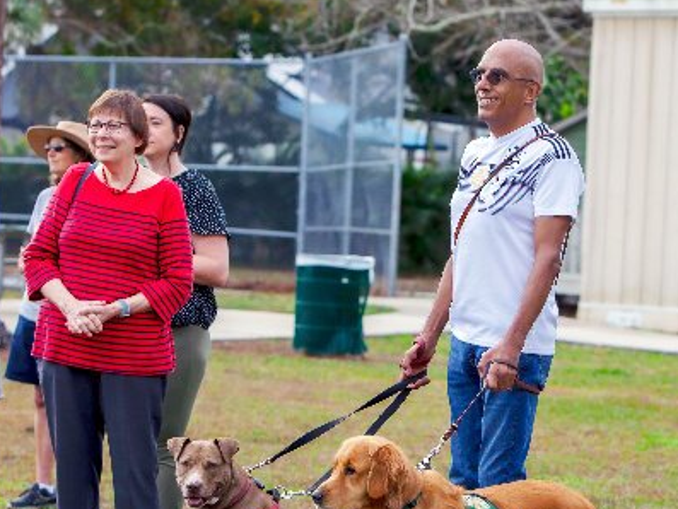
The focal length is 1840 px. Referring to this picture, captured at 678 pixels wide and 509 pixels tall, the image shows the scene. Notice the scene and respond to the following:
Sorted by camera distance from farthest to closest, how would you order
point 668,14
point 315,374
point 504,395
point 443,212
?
point 443,212, point 668,14, point 315,374, point 504,395

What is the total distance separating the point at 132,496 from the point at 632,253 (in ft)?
50.3

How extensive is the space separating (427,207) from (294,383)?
52.1 feet

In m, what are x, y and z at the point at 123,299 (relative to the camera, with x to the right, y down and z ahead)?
(-0.76, 0.16, 6.53)

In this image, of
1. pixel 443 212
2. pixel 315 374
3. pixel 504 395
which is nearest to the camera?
pixel 504 395

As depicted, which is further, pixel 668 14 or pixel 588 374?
pixel 668 14

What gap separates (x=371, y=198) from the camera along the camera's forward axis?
79.5 feet

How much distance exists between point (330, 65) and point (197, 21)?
1111cm

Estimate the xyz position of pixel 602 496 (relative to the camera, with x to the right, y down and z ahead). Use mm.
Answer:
(1462, 1343, 10176)

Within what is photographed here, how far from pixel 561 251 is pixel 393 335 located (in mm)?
12973

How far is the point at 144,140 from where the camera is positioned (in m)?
6.71

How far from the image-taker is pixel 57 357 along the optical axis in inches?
261

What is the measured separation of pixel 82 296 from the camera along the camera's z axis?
259 inches

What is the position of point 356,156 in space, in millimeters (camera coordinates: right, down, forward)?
(224, -1284, 24137)

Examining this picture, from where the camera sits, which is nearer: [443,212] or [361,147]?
[361,147]

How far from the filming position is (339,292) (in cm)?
1678

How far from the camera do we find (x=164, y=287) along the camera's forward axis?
6.55 m

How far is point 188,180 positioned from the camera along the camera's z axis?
716 cm

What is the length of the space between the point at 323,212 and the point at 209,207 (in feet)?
56.3

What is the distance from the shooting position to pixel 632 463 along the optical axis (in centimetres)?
1150

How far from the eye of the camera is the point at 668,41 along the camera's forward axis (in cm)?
2119

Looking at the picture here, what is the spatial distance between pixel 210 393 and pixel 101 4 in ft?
67.8
